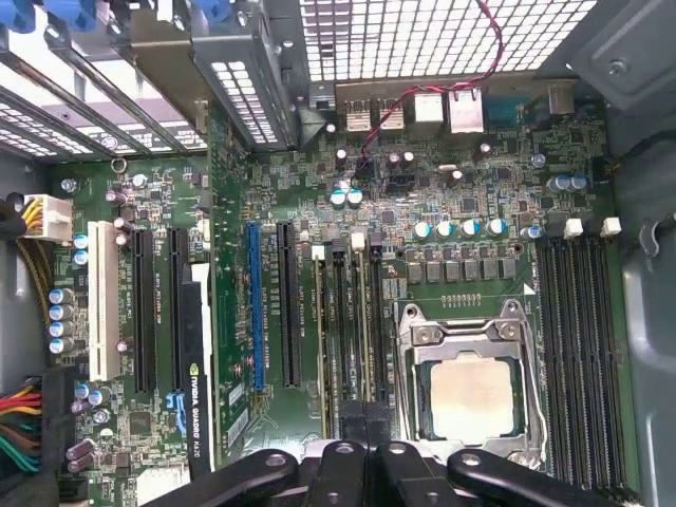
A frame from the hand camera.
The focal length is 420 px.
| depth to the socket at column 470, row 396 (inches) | 9 |
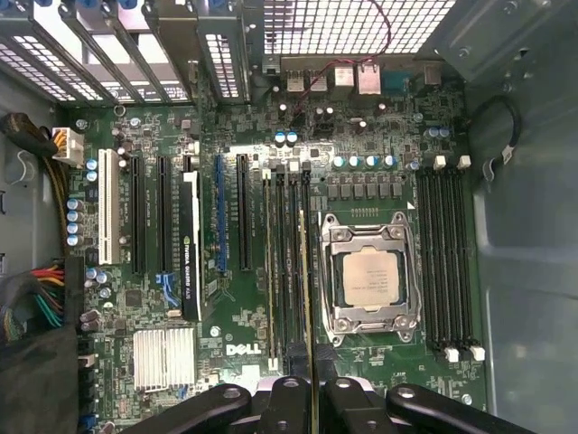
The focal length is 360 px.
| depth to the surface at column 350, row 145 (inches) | 11 |
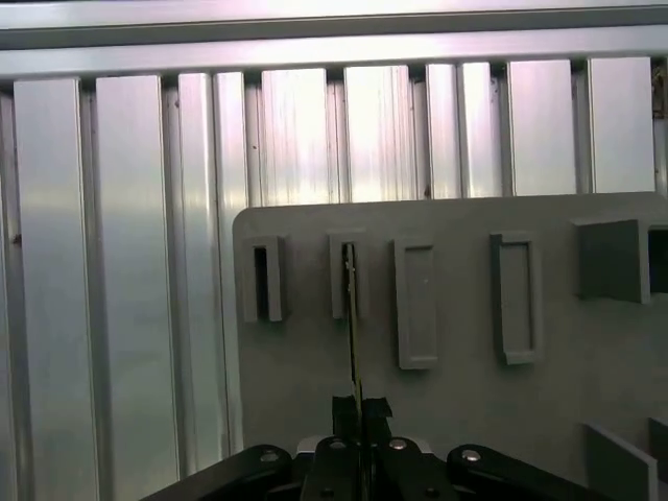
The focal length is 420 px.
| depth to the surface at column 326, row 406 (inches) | 8 |
